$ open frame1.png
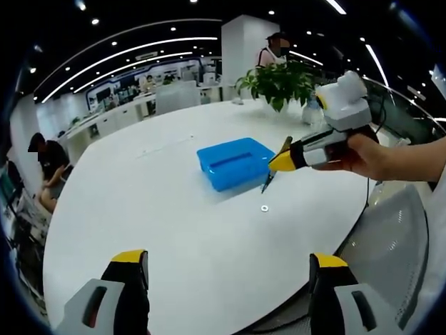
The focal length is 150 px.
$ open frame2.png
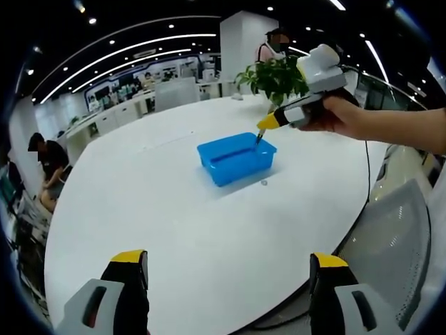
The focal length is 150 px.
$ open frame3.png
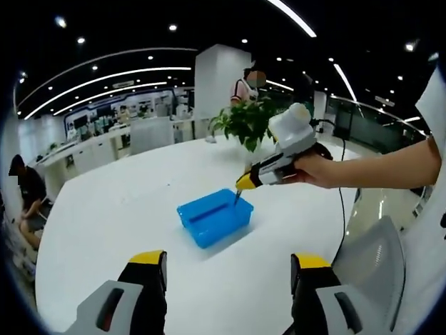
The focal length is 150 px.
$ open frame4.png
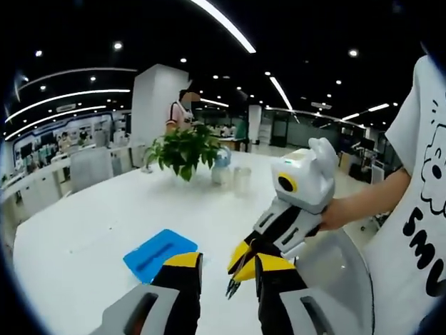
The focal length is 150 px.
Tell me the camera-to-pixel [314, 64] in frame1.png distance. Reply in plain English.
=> Pixel [314, 64] in frame1.png sits about 3604 mm away.
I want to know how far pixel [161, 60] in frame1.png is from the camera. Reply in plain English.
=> Its depth is about 3978 mm.
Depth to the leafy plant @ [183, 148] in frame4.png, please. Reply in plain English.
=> 660 mm from the camera.
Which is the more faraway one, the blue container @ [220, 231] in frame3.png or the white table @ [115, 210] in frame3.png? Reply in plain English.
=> The white table, it's more distant.
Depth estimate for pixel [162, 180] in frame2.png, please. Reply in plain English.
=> 372 mm from the camera.
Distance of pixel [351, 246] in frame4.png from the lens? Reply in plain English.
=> About 192 mm.
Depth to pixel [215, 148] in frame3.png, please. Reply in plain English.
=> 997 mm or so.
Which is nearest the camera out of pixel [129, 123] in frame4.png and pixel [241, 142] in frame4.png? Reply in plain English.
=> pixel [241, 142] in frame4.png
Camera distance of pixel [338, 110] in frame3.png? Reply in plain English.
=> I'd say 3984 mm.
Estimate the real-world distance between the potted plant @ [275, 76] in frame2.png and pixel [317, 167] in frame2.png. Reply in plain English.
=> Estimated: 449 mm.
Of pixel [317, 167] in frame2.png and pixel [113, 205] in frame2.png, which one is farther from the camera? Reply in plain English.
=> Pixel [317, 167] in frame2.png, by depth.
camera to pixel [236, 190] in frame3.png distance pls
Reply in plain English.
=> Roughly 547 mm from the viewpoint.
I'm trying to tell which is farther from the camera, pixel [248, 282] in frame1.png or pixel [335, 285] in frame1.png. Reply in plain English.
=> That's pixel [248, 282] in frame1.png.
